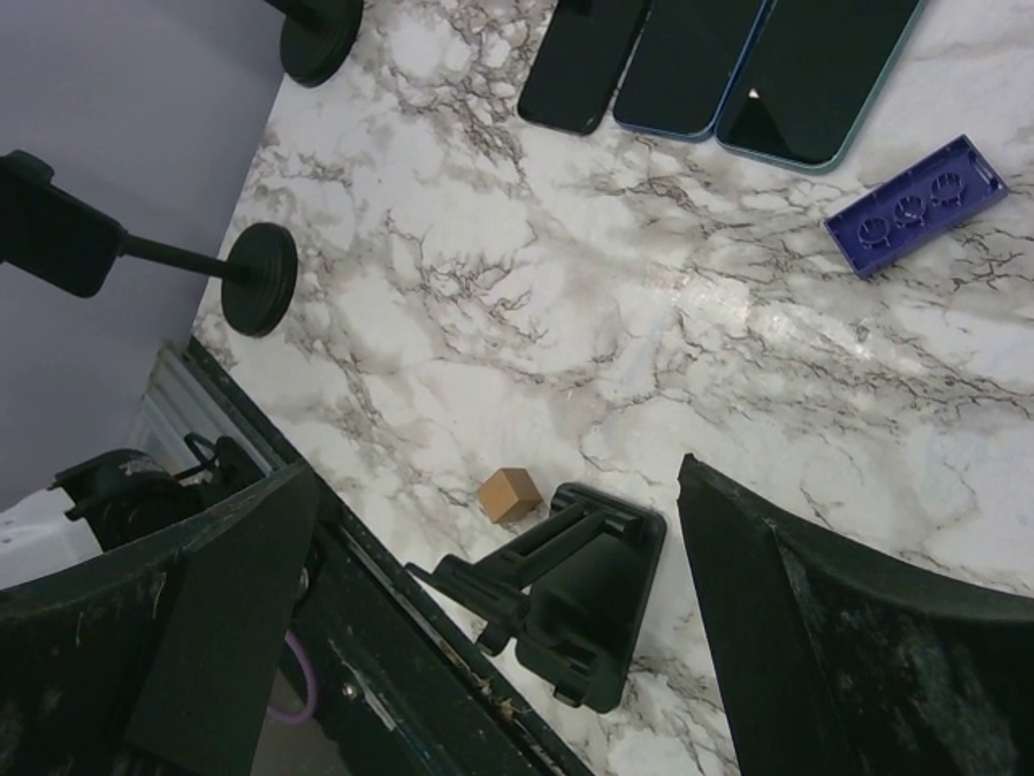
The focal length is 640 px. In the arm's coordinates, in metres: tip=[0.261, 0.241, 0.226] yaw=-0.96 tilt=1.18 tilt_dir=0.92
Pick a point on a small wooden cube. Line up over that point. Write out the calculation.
Small wooden cube: at (508, 493)
Spot straight below the gripper: (763, 497)
Error right in the picture ≈ -0.142 m
Error up in the picture ≈ 0.007 m
Picture right, in the arm's axes = (cos(yaw), sin(yaw)) = (cos(-0.96), sin(-0.96)) = (0.574, -0.819)
Picture up, in the arm's axes = (-sin(yaw), cos(yaw)) = (0.819, 0.574)
Move = error right × picture right + error up × picture up = -0.142 × (0.574, -0.819) + 0.007 × (0.819, 0.574) = (-0.076, 0.120) m
New position = tip + move = (0.261, 0.241) + (-0.076, 0.120) = (0.185, 0.361) m
Length of the move = √((-0.076)² + 0.120²) = 0.142 m
Lined up to begin with (within 0.02 m)? 0.142 ≥ 0.02, so no
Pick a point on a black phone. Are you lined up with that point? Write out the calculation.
Black phone: at (690, 52)
Spot straight below the gripper: (763, 497)
Error right in the picture ≈ -0.012 m
Error up in the picture ≈ 0.249 m
Picture right, in the arm's axes = (cos(yaw), sin(yaw)) = (cos(-0.96), sin(-0.96)) = (0.574, -0.819)
Picture up, in the arm's axes = (-sin(yaw), cos(yaw)) = (0.819, 0.574)
Move = error right × picture right + error up × picture up = -0.012 × (0.574, -0.819) + 0.249 × (0.819, 0.574) = (0.197, 0.153) m
New position = tip + move = (0.261, 0.241) + (0.197, 0.153) = (0.458, 0.394) m
Length of the move = √(0.197² + 0.153²) = 0.249 m
Lined up (within 0.02 m)? 0.249 ≥ 0.02, so no
